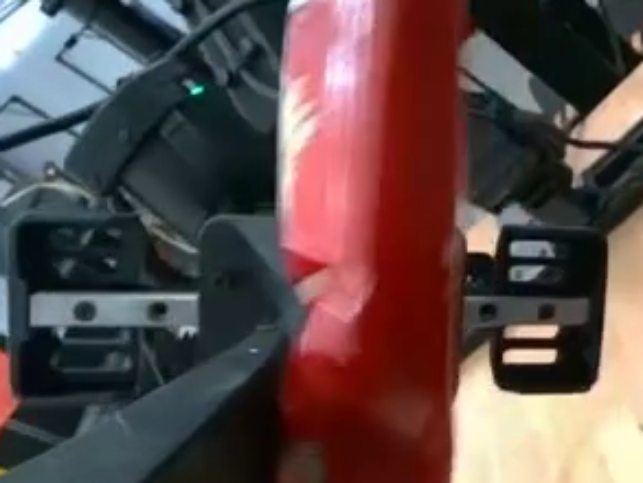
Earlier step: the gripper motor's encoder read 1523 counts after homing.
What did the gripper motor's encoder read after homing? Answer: It read 1523 counts.
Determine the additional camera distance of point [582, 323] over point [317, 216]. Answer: Looks like 0.130 meters.
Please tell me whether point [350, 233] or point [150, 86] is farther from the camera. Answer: Point [150, 86], by depth.
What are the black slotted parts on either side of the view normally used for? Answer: Gripping and holding objects
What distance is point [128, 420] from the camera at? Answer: 0.078 meters.
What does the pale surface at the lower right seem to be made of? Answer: Light-coloured wood
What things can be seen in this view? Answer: A shiny red object, black gripper parts with metal strips, dark cables, a small green light and a pale surface.
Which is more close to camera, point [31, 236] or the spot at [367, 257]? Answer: The spot at [367, 257] sits closer.
